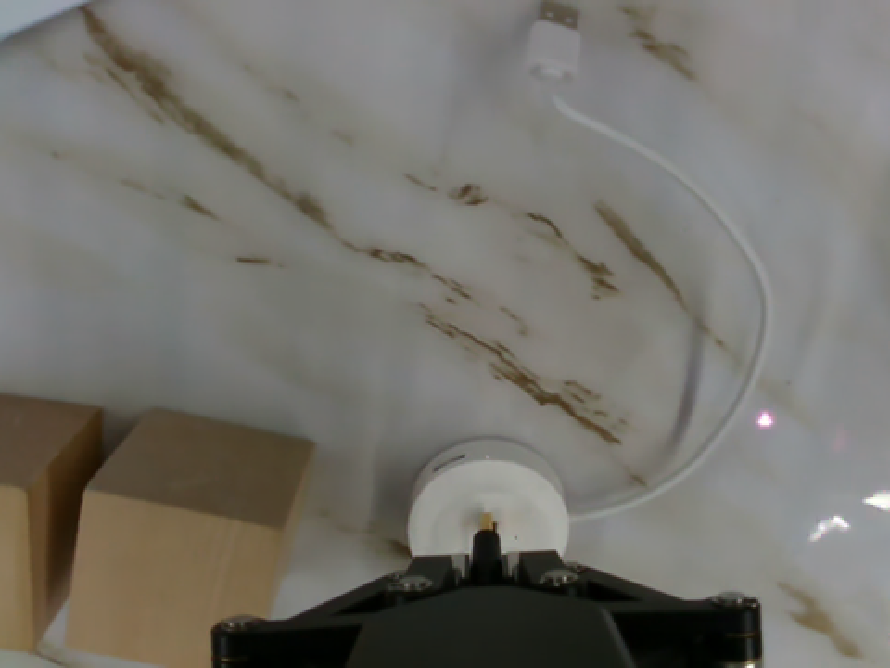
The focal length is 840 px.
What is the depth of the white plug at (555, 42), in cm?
25.2
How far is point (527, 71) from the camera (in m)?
0.25
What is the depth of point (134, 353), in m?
0.30
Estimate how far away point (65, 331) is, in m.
0.29
